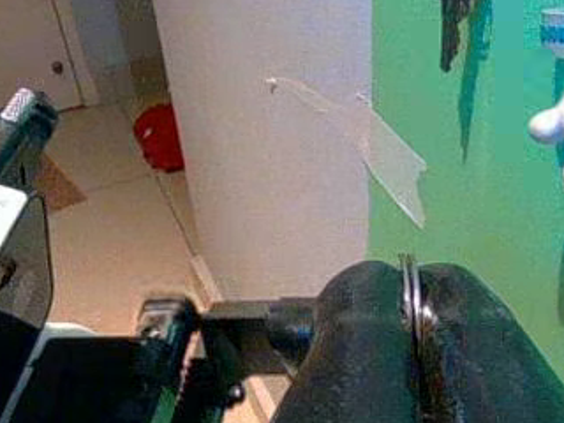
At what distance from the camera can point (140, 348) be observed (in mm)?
150

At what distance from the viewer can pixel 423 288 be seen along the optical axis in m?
0.087

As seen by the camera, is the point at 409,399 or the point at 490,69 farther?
the point at 490,69

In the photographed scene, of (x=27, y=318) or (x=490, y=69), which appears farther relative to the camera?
(x=490, y=69)

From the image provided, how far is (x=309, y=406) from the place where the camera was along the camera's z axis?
6.7 cm

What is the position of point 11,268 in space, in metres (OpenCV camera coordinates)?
(-0.044, 0.010, 0.121)

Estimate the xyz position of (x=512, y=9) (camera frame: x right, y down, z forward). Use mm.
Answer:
(89, -78, 268)

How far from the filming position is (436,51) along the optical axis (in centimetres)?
32.9

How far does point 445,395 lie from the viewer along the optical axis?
0.068 meters

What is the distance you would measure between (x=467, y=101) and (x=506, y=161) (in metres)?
0.035

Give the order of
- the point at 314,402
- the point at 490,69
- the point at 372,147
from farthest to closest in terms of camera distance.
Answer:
1. the point at 372,147
2. the point at 490,69
3. the point at 314,402

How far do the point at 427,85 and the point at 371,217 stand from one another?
140 millimetres

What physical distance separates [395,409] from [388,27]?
0.329 m

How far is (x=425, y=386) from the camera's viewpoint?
7.4cm

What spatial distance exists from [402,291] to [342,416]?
2.8cm

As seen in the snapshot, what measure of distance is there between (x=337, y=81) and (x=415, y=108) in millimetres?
107

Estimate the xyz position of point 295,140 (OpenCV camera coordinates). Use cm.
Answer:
(1.1, -5.8, 58.1)

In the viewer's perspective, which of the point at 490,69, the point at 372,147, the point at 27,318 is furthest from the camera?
the point at 372,147

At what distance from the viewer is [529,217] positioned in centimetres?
29.3

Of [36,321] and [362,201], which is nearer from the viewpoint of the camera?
[36,321]

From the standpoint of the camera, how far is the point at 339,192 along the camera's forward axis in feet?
1.705

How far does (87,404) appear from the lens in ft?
0.467
